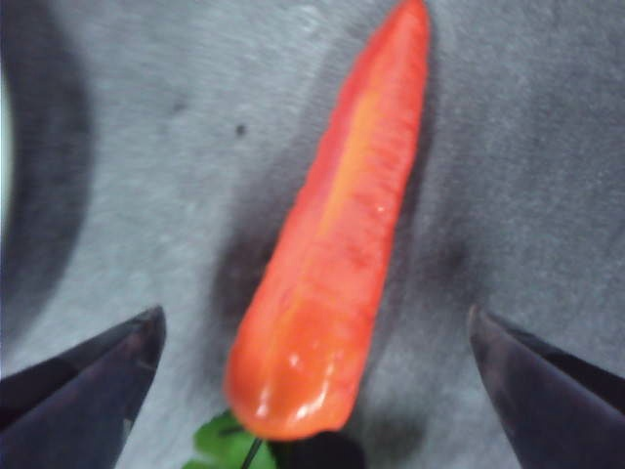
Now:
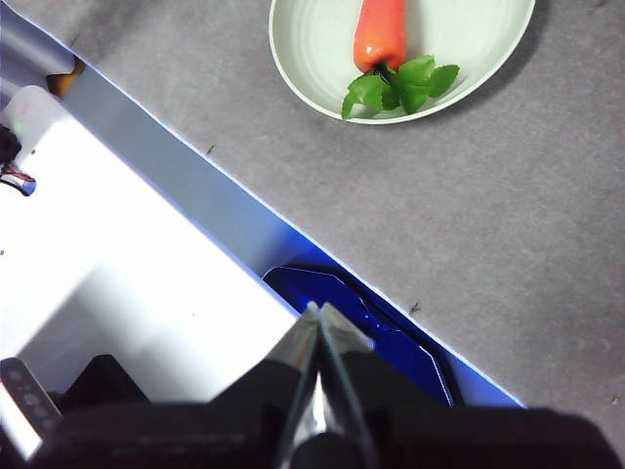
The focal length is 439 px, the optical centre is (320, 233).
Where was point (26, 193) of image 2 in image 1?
out of view
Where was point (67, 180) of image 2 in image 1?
out of view
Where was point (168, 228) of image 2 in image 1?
out of view
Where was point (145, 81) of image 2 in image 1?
out of view
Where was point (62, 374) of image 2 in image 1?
out of view
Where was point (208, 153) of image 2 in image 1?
out of view
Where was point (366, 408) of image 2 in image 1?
on the gripper
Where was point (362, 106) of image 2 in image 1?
out of view
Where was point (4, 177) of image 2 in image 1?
out of view
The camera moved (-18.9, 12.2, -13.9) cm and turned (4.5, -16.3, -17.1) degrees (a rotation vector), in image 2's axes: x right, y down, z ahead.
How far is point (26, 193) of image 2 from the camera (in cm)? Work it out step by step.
In image 1: out of view, so can't triangulate
Estimated depth ~ 44.7 cm
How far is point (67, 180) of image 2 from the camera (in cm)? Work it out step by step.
In image 1: out of view, so can't triangulate
Estimated depth ~ 43.2 cm
